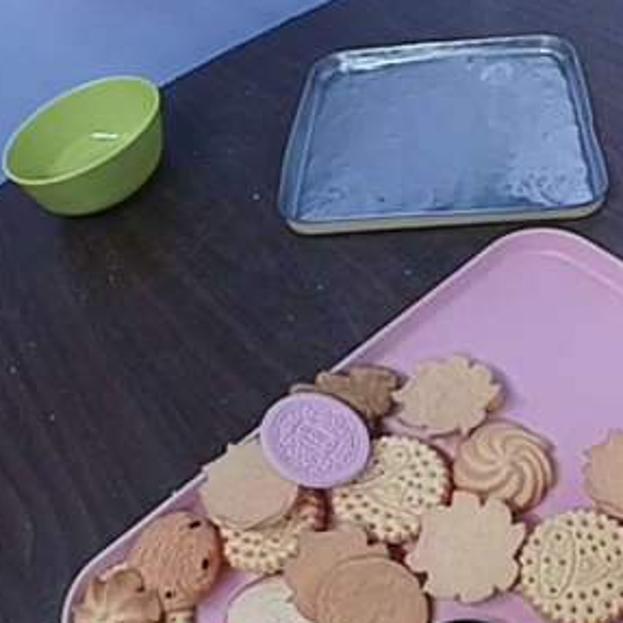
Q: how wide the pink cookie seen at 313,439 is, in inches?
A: 1.7 inches.
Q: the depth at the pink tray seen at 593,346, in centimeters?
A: 33.2 centimeters.
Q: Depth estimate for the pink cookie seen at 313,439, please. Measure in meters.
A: 0.290 meters.
